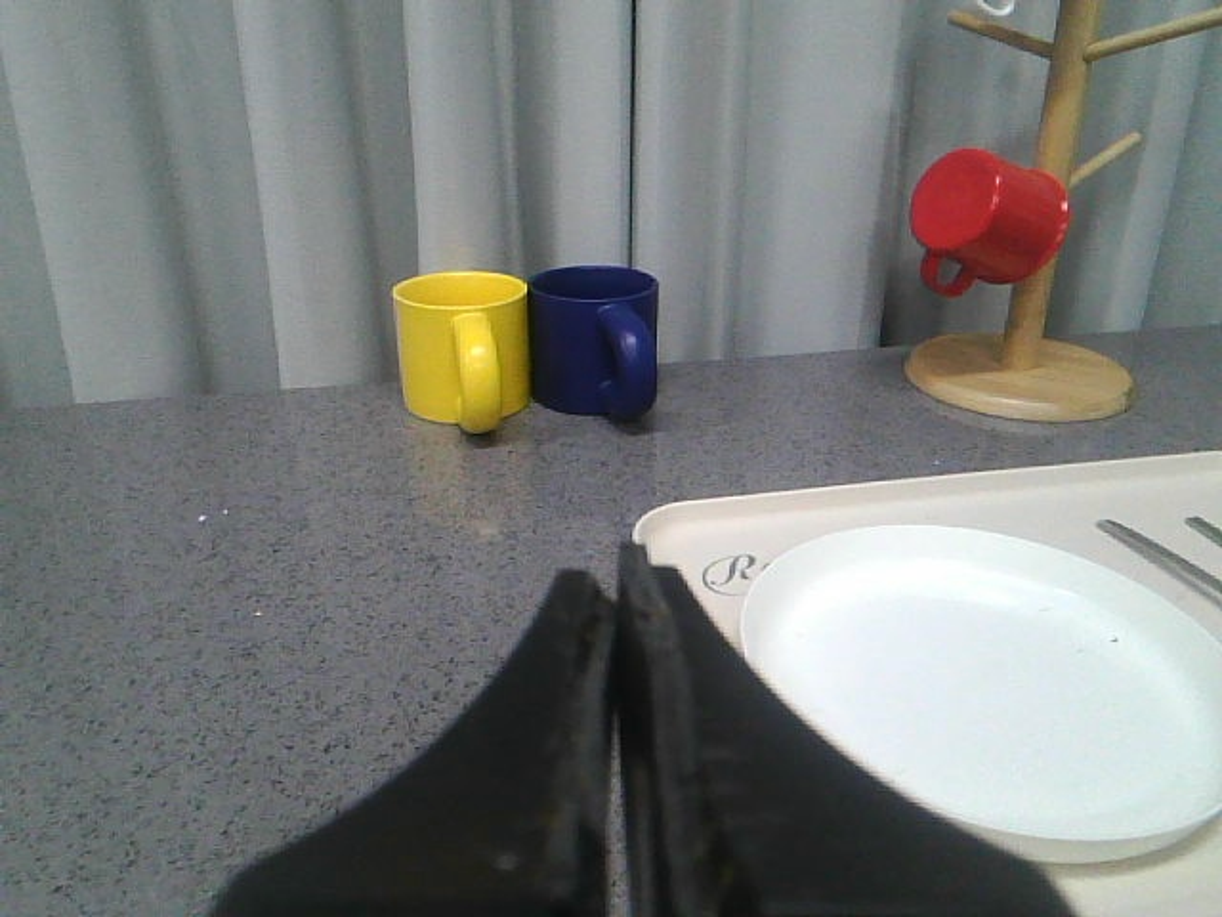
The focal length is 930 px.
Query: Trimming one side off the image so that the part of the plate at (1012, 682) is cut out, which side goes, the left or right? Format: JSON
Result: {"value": "right"}
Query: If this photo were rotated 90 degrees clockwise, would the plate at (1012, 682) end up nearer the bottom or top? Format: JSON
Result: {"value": "bottom"}
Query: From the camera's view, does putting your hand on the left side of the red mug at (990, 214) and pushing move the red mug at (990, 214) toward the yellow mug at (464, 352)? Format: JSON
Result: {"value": "no"}
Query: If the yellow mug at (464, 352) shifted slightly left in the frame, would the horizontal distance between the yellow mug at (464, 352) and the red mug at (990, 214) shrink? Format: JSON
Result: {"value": "no"}
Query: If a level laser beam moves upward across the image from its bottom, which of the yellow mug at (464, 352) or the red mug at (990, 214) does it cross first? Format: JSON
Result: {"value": "the yellow mug"}
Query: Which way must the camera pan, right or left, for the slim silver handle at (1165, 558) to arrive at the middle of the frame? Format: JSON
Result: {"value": "right"}
